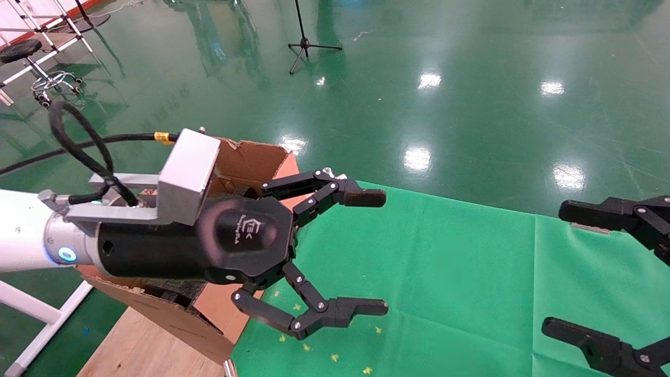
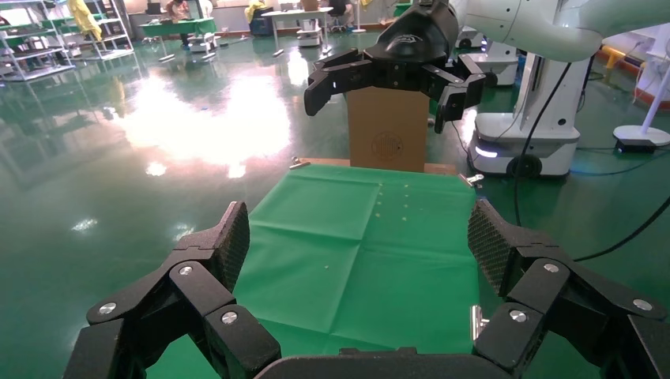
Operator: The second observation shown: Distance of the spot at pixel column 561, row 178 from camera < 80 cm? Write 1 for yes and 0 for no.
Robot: 0
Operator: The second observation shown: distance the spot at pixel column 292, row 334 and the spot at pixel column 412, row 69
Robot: Roughly 49.4 cm.
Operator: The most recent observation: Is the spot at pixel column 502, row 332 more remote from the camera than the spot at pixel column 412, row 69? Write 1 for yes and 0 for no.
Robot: 0
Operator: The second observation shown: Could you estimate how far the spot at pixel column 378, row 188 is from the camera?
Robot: It's roughly 98.1 cm from the lens.
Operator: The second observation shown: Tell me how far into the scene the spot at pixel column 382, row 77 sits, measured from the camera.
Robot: 32.2 cm.
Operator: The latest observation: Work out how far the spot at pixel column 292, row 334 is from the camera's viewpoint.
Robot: Depth: 61.1 cm.
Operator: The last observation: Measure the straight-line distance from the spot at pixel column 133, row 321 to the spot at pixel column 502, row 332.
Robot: I'd say 9.6 cm.
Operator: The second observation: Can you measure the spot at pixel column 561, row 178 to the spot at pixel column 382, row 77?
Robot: Roughly 187.3 cm.
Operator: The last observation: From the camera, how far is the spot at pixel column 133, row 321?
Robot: Approximately 9.4 cm.
